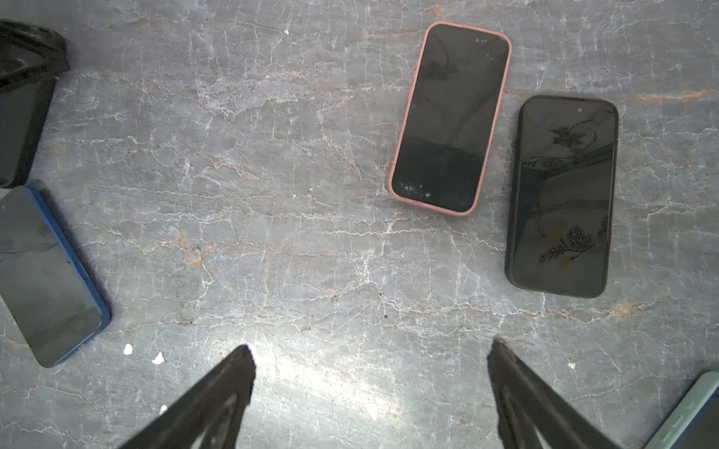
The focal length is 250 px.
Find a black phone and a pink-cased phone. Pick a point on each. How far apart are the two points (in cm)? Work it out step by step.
Black phone: pixel (562, 195), depth ≈ 20.4 cm
Pink-cased phone: pixel (451, 116), depth ≈ 21.6 cm
Difference across the image ≈ 10.6 cm
Depth difference = 21.6 - 20.4 = 1.2 cm
Straight-line distance = √(difference across the image² + depth difference²) = √(10.6² + 1.2²) = 10.7 cm
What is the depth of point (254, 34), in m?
0.241
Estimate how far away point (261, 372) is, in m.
0.216
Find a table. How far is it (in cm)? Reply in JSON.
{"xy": [272, 195], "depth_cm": 22.8}
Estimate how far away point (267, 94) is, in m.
0.236
